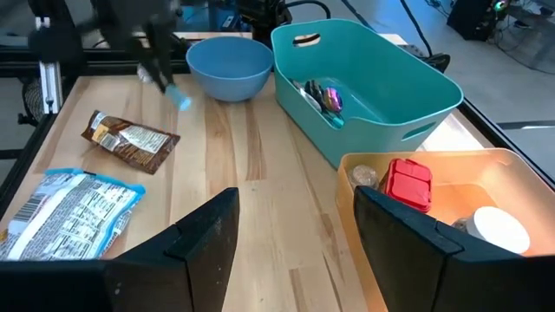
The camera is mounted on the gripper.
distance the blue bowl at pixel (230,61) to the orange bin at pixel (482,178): 0.462m
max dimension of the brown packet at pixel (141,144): 0.128m
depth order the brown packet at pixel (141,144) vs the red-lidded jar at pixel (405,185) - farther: the brown packet
